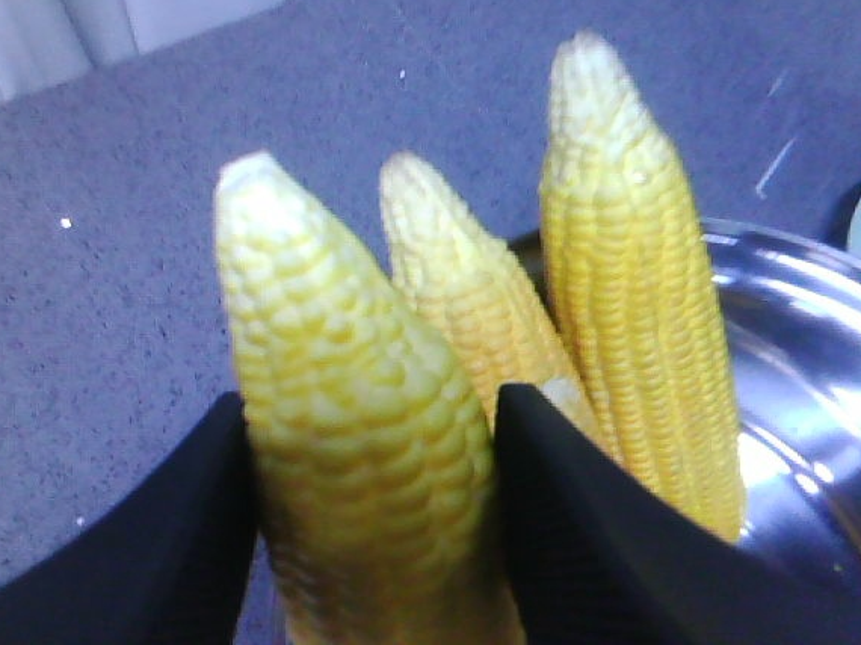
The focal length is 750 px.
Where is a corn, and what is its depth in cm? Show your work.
Pixel: (370, 437)
Edge pixels: (248, 421), (470, 384)
Apparent span = √((470 - 248)² + (421 - 384)²) = 225 px
Actual span ≈ 3.1 cm
Distance = focal length · actual span / apparent span = 750 · 3.1 / 225 = 10.3 cm
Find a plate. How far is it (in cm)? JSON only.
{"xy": [796, 298], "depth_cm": 24.4}
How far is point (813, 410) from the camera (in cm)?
26.2
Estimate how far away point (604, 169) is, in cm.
19.0
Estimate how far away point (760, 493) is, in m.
0.281
